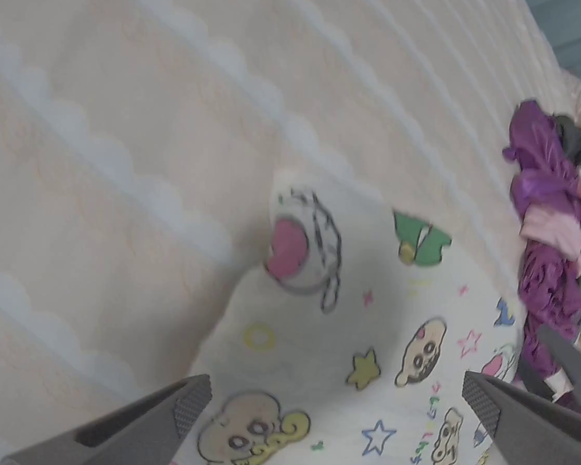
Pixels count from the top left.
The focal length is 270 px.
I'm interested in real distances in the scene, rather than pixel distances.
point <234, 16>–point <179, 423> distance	19.4 cm
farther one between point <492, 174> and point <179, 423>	point <492, 174>
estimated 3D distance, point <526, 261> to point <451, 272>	23.4 cm
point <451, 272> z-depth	14.3 cm
